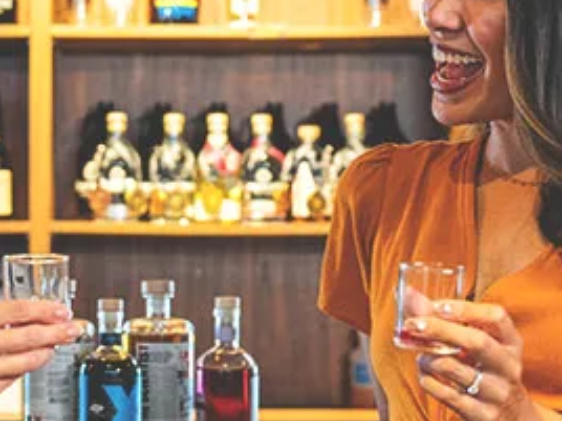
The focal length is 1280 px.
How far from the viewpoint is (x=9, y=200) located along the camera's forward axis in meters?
3.12

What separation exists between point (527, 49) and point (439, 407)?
1.15 feet

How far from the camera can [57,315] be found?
1.13 m

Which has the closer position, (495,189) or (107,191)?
(495,189)

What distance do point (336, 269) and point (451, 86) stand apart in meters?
0.25

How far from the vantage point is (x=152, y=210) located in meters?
3.16

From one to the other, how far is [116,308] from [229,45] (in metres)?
1.57

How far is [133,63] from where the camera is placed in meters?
3.34

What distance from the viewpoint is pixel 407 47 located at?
3.31m

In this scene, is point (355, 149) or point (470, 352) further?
point (355, 149)

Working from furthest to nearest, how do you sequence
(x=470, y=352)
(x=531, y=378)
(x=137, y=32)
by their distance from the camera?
(x=137, y=32)
(x=531, y=378)
(x=470, y=352)

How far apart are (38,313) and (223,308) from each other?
2.27 feet

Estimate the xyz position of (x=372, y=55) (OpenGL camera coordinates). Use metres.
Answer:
(0.24, 0.41, -3.39)

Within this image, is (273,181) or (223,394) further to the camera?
(273,181)

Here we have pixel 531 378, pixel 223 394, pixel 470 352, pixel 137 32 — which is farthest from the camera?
pixel 137 32

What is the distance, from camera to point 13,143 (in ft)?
10.8

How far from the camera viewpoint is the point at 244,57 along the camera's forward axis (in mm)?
3369

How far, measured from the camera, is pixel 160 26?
3072 millimetres

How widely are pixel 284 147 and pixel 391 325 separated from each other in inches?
82.2

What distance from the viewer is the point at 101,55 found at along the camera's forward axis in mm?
3331

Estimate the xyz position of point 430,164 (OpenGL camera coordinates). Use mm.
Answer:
(159, 49, -1389)

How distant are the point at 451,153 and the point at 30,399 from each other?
0.79 meters

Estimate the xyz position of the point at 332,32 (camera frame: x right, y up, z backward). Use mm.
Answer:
(121, 426, -3090)
